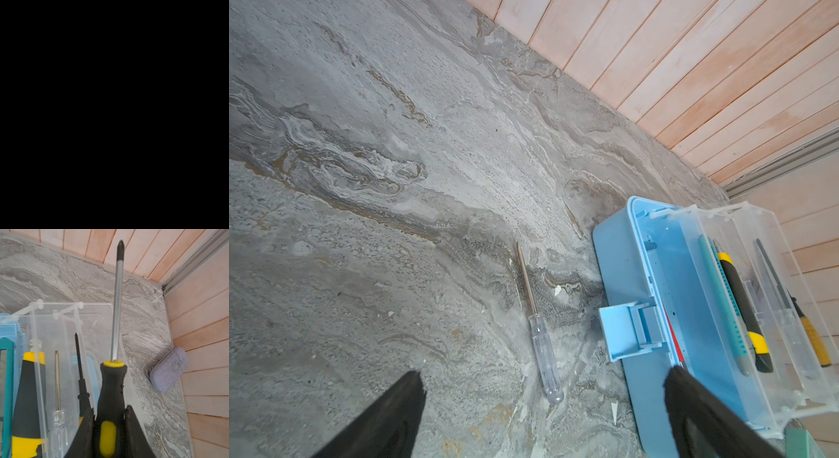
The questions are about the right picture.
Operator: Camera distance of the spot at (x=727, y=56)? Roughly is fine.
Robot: 19 in
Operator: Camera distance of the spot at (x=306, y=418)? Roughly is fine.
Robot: 6 in
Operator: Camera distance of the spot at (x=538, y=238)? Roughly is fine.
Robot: 12 in
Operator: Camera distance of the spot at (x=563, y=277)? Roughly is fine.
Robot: 12 in
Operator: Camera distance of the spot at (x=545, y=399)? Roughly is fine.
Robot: 9 in
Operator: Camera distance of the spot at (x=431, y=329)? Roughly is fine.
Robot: 8 in
